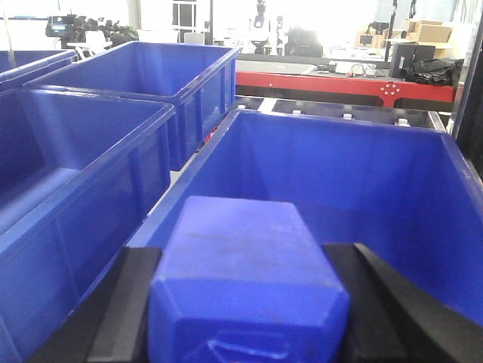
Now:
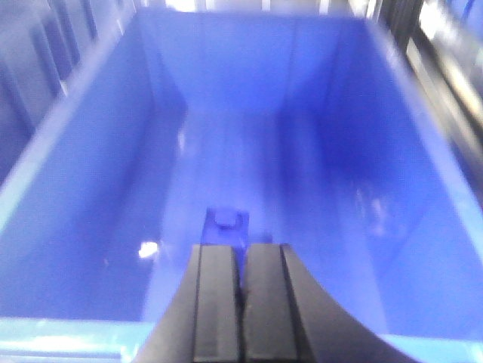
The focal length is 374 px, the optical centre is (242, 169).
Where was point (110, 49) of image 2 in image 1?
[216, 141]
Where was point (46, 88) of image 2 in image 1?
[157, 166]
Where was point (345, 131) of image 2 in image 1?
[419, 236]
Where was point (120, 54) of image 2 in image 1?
[222, 145]
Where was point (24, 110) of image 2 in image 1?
[139, 181]
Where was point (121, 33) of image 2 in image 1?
[225, 130]
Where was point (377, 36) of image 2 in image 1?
[453, 151]
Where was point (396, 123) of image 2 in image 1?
[469, 231]
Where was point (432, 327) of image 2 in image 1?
out of view
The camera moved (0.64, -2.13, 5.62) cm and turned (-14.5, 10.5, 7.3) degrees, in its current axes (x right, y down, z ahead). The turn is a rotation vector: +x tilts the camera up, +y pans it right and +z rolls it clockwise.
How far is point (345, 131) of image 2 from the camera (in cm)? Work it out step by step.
Match in image 1: (419, 236)
Lens distortion: small
Without the rotation = (419, 236) rotated by (14.5, -10.5, -7.3) degrees = (341, 122)
Shift in y = 122 - 131 = -9 px, too small to triangulate
Estimated depth: about 55.0 cm
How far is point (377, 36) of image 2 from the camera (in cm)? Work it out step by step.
Match in image 1: (453, 151)
Lens distortion: small
Without the rotation = (453, 151) rotated by (14.5, -10.5, -7.3) degrees = (369, 36)
Shift in x = 369 - 377 = -8 px, too small to triangulate
Estimated depth: about 46.6 cm
